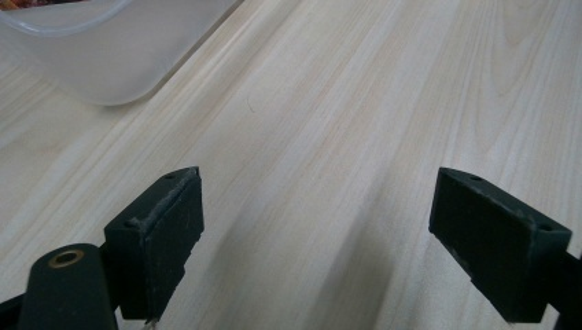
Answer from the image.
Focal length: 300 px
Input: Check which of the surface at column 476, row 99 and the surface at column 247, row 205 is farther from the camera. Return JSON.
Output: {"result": "surface at column 476, row 99"}
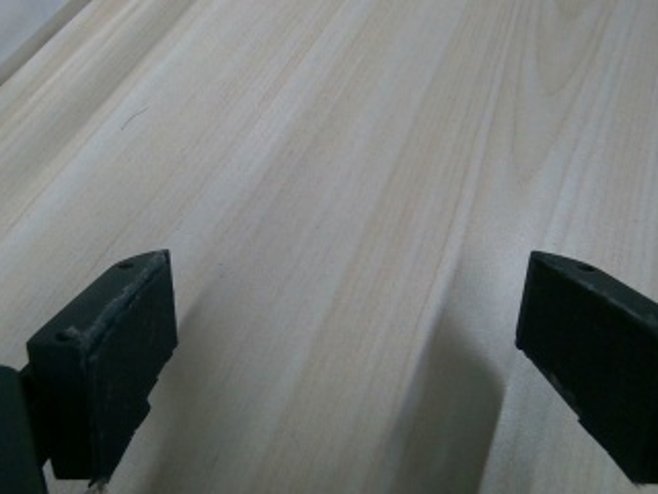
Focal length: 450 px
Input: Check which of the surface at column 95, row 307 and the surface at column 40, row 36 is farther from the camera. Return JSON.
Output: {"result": "surface at column 40, row 36"}
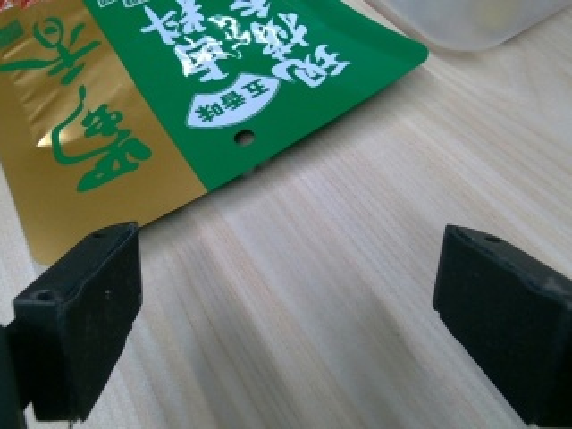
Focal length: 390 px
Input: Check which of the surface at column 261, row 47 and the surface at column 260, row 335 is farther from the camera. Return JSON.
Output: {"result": "surface at column 261, row 47"}
